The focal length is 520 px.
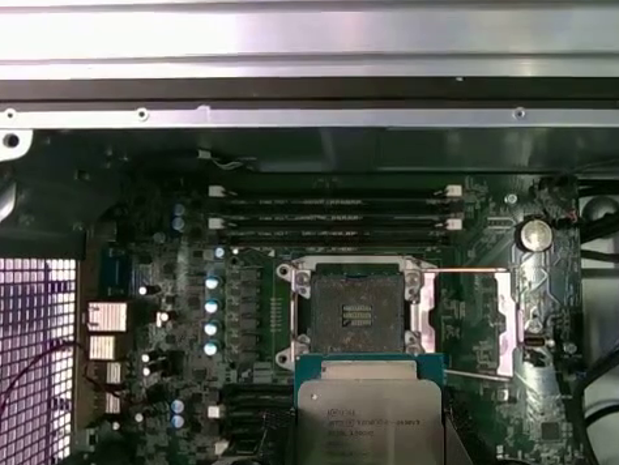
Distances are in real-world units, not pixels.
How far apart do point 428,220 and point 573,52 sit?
0.512ft

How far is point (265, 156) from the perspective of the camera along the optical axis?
308 mm

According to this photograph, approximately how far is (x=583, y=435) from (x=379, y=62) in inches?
10.76

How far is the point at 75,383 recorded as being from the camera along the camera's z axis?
1.002ft

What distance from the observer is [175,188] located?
1.128 feet

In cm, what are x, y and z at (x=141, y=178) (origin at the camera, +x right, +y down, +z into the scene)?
(-11.0, -3.6, 34.6)

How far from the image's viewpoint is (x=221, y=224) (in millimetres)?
322

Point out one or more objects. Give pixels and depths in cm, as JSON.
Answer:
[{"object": "cpu cover", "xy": [499, 319], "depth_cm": 32.2}]

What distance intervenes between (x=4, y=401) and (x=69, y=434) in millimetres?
67

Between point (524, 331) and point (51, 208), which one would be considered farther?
point (524, 331)

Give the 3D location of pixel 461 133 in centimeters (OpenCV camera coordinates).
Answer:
(7.0, -4.5, 23.5)

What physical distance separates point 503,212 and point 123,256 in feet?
0.810

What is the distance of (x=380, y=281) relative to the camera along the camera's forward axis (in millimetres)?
326

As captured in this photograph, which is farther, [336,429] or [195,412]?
[195,412]

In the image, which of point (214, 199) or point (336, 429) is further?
point (214, 199)

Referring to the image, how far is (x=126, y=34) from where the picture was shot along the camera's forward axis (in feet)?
1.202

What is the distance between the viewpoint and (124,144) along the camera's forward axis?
26.7 centimetres

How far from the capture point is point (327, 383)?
15.4 centimetres
